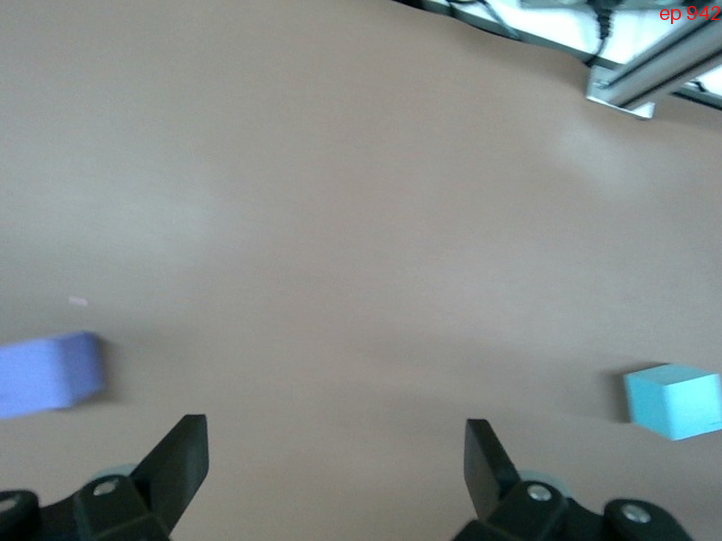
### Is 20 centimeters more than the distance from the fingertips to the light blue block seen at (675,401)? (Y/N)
N

